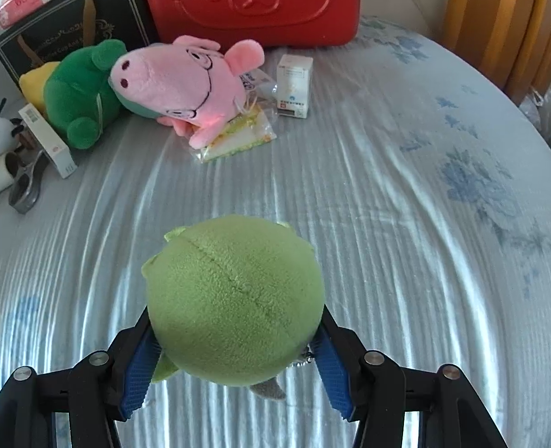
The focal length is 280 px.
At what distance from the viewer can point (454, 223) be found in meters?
0.213

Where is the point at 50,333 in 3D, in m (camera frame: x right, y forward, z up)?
(-0.190, 0.166, -0.096)

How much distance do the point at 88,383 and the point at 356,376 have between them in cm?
7.6

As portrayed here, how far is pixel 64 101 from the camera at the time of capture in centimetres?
21.9

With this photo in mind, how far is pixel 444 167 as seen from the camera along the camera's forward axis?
0.244 meters

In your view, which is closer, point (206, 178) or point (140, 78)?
point (140, 78)

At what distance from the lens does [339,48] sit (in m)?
0.357

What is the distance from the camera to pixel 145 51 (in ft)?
0.507

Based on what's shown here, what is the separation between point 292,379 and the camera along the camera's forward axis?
16.1 cm

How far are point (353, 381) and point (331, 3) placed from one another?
39.3 centimetres

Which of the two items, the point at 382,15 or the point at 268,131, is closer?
the point at 268,131

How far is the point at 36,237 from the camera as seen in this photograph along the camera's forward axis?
0.693 feet

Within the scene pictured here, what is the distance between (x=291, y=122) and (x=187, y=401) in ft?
0.862

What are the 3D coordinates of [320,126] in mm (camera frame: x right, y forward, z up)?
(48, 268, 99)

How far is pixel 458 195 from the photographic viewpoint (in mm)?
228

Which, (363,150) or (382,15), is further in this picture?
(382,15)

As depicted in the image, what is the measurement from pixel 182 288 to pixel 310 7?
1.210 ft

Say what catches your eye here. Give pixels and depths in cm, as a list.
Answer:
- green plush (233, 301): 8.3 cm
